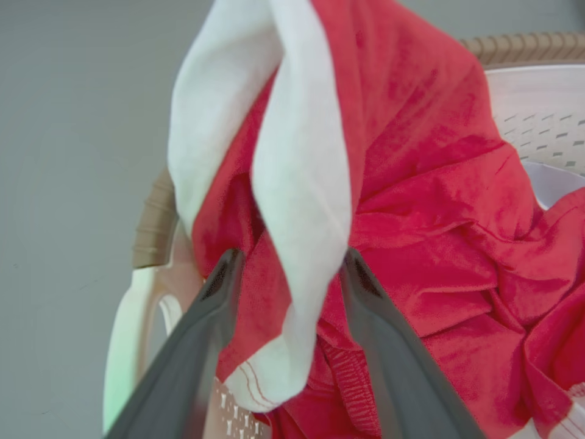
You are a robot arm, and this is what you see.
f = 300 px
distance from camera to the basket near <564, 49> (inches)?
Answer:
It's 5.1 inches away.
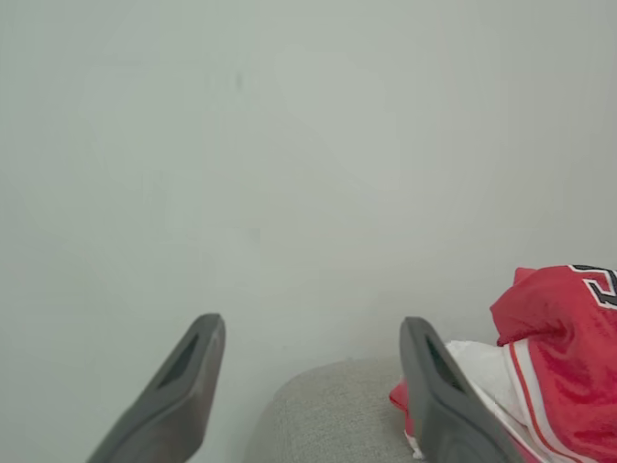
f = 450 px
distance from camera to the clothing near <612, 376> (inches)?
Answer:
It's 9.5 inches away.
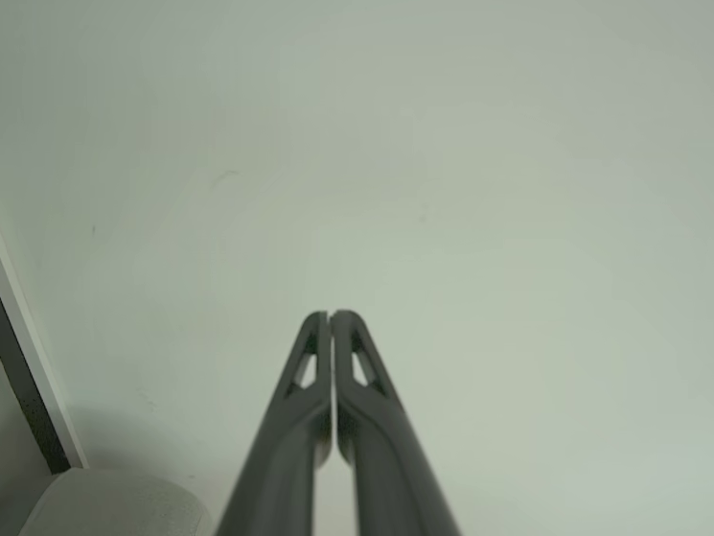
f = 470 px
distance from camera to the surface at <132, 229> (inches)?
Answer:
It's 22.8 inches away.
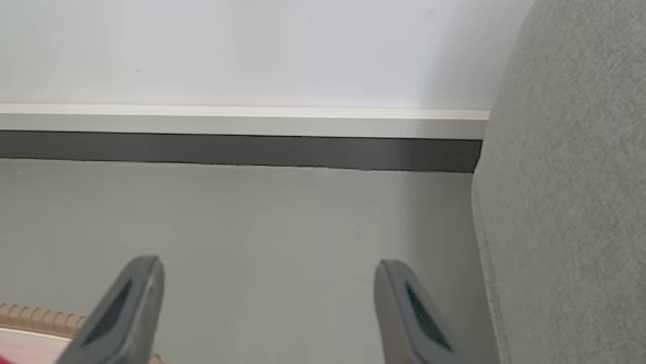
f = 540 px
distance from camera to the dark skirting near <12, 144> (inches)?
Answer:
It's 21.8 inches away.
